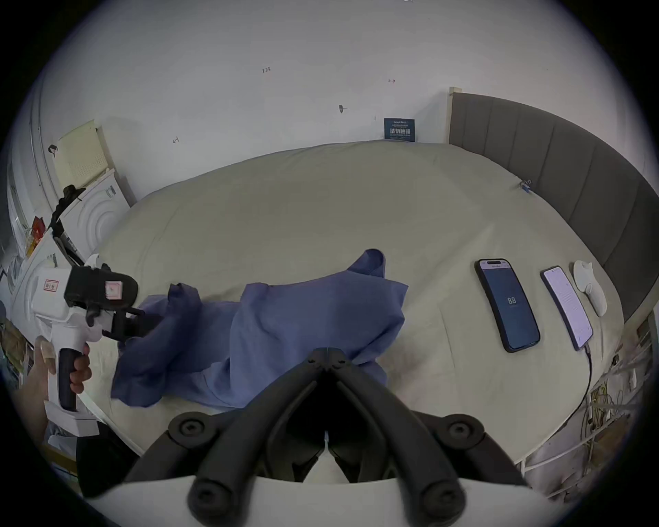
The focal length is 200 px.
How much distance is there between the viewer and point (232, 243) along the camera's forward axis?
34.2 cm

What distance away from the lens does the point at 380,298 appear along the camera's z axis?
0.175 metres

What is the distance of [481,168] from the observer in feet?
1.525

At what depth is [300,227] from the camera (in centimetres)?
34.9

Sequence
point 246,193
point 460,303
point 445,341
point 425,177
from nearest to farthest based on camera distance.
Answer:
point 445,341 → point 460,303 → point 425,177 → point 246,193

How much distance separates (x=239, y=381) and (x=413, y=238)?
303 mm

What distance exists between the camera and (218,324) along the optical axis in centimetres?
19.7

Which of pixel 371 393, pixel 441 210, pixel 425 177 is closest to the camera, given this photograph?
pixel 371 393

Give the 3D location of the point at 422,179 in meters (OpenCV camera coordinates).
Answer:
(0.242, -0.218, 0.440)

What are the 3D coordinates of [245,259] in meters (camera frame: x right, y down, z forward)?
(-0.141, -0.008, 0.308)

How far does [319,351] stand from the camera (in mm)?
103

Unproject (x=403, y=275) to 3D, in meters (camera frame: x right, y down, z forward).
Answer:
(0.101, 0.016, 0.253)

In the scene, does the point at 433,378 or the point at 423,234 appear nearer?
the point at 433,378

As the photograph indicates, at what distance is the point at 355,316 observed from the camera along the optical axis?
16.3 centimetres

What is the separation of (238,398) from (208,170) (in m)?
1.252

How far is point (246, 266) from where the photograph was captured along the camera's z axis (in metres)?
0.295

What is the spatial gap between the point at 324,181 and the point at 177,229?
428 mm

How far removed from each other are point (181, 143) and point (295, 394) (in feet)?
4.485

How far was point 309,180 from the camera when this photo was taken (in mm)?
507

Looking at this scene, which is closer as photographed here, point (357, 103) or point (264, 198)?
point (264, 198)

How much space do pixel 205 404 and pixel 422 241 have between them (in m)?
0.367

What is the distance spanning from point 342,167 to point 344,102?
1.814 ft

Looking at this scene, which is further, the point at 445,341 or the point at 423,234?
the point at 423,234
